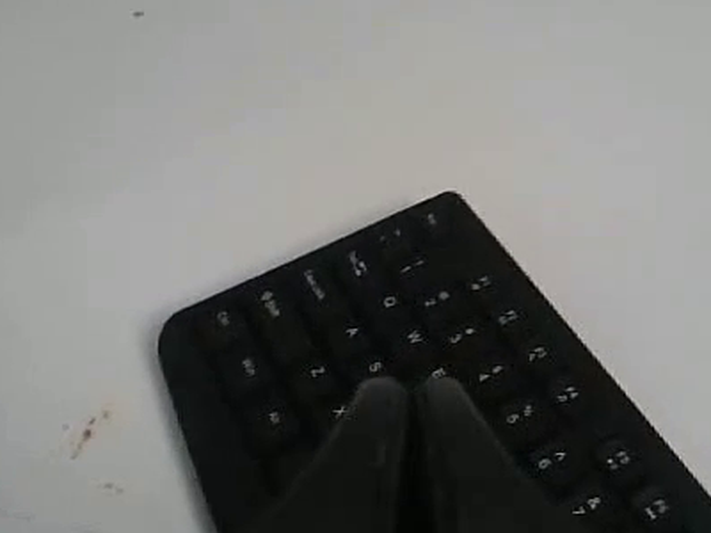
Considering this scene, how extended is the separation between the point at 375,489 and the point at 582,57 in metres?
0.401

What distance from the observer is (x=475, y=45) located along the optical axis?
459 mm

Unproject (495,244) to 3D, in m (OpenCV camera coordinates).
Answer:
(0.057, -0.009, 0.356)

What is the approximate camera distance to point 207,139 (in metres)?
0.429

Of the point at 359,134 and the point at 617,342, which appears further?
the point at 359,134

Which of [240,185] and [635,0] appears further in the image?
[635,0]

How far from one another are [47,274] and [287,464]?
5.96 inches

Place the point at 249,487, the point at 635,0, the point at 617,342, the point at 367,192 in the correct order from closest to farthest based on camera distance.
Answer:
the point at 249,487, the point at 617,342, the point at 367,192, the point at 635,0

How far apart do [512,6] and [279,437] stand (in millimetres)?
287

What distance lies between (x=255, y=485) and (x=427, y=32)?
27.0 centimetres

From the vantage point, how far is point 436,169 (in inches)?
16.02

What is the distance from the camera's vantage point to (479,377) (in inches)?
12.47

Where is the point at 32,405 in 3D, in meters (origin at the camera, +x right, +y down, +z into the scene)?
(-0.123, 0.053, 0.346)

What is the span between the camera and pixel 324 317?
339mm

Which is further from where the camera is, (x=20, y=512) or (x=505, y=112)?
(x=505, y=112)

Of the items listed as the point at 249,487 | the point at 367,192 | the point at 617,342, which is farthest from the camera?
the point at 367,192

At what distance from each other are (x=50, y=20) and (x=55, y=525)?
0.297m

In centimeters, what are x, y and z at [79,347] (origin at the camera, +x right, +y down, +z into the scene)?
(-11.1, 3.2, 36.1)

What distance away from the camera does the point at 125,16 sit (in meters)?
0.494

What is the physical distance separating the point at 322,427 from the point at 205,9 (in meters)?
0.282

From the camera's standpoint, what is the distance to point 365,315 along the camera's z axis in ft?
1.113

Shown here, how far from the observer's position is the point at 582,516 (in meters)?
0.283

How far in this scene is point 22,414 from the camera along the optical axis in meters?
0.344
